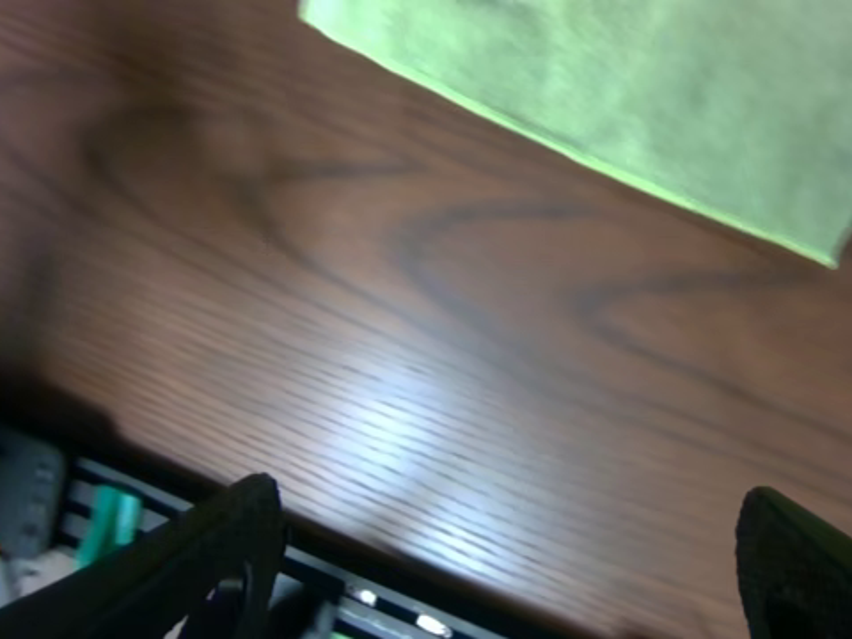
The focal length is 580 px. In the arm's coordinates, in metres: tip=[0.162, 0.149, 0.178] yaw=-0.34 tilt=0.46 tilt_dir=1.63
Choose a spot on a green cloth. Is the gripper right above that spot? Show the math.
Green cloth: at (735, 103)
Going straight down, the gripper lands at: (583, 387)
Gap right in the picture ~ 0.069 m
Gap up in the picture ~ 0.132 m
Picture right, in the arm's axes = (cos(yaw), sin(yaw)) = (cos(-0.34), sin(-0.34)) = (0.943, -0.333)
Picture up, in the arm's axes = (-sin(yaw), cos(yaw)) = (0.333, 0.943)
Move = gap right * picture right + gap up * picture up = 0.069 * (0.943, -0.333) + 0.132 * (0.333, 0.943) = (0.109, 0.101) m
New position = tip + move = (0.162, 0.149) + (0.109, 0.101) = (0.271, 0.250) m
Length of the move = sqrt(0.109**2 + 0.101**2) = 0.149 m
Lined up (within 0.02 m)? 0.149 >= 0.02, so no
